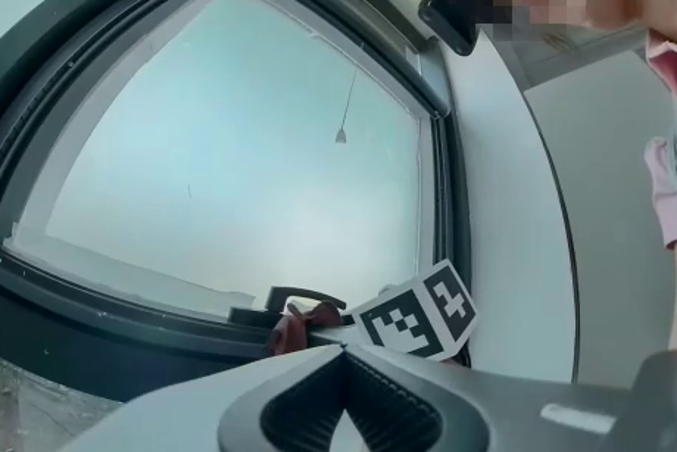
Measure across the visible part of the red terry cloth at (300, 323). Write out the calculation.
Real size ≈ 8.9 cm
Edge pixels: (267, 345), (332, 303)
Apparent size = √((332 − 267)² + (345 − 303)²) = 77 px
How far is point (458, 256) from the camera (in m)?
0.539
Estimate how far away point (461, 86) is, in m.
0.730
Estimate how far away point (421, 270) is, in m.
0.563
